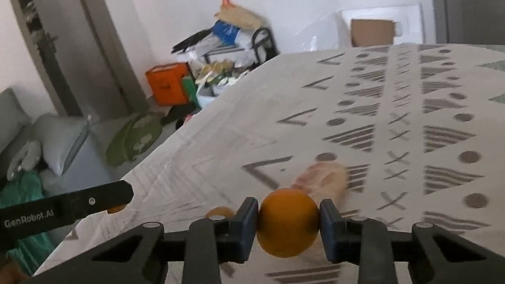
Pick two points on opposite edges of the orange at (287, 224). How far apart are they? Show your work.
Physical size ≈ 3.1 cm
Opposite edges: (286, 257), (290, 188)
Size in pixels = √((290 − 286)² + (257 − 188)²) = 69 px
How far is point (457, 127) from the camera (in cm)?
25.0
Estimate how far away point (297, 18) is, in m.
1.76
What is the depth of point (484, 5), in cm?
124.9
